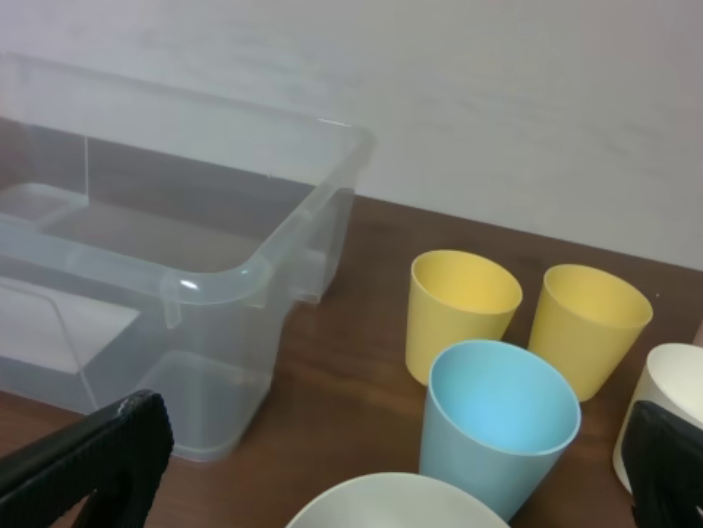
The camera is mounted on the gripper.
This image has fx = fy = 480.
Q: Suppose a toy car drives from the yellow cup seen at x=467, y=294 straight to the photo's left side. Does it have to cross the middle of the photo?
(A) no (B) yes
A: (B) yes
Q: Where should a robot be, right or left of the yellow cup, to pull it away from the side edge of the picture it's nearest?
(A) left (B) right
A: (A) left
